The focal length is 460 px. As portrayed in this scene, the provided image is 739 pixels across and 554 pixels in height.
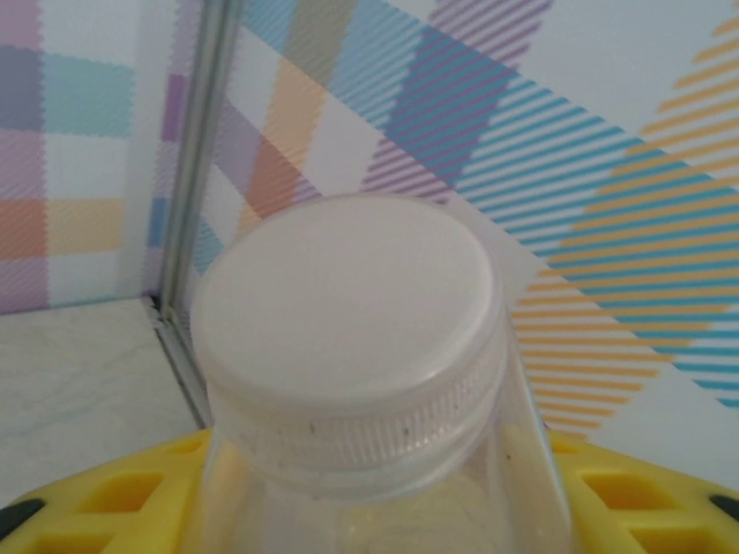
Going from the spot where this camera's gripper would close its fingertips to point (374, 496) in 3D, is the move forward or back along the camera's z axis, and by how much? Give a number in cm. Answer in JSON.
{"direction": "back", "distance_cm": 2.9}

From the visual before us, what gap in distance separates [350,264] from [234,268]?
2.0 cm

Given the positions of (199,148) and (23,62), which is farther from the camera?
(199,148)

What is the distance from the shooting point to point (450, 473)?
6.7 cm

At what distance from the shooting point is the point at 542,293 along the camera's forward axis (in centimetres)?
29.3

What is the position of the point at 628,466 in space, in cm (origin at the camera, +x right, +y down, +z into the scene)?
(4.2, 3.0, 7.1)

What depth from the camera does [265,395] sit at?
60 mm

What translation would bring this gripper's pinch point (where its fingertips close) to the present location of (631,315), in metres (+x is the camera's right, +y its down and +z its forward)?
(0.150, -0.014, 0.163)

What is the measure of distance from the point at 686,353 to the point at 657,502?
21.7 cm

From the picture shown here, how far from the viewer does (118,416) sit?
0.548m

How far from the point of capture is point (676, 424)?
0.246m

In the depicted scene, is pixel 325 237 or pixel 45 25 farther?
pixel 45 25

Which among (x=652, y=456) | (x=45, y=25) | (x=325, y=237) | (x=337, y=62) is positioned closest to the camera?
(x=325, y=237)

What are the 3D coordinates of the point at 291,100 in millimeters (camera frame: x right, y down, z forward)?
(-75, -183, 465)

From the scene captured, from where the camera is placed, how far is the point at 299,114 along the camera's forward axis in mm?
459

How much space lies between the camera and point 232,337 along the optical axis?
0.219ft

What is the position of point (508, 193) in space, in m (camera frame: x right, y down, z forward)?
(0.096, -0.057, 0.302)

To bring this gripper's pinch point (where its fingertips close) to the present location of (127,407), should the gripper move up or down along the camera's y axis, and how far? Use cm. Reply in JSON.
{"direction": "down", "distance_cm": 12.6}

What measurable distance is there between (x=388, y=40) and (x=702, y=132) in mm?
235

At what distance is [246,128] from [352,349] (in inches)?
20.80

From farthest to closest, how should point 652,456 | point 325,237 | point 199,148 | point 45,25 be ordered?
1. point 199,148
2. point 45,25
3. point 652,456
4. point 325,237

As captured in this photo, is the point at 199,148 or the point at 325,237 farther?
the point at 199,148

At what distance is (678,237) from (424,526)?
0.238 meters

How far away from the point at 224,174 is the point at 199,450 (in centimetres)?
56.1

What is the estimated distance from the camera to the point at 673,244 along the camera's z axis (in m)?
0.236

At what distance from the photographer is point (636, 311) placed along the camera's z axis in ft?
0.832

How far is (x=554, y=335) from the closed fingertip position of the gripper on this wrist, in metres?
0.232
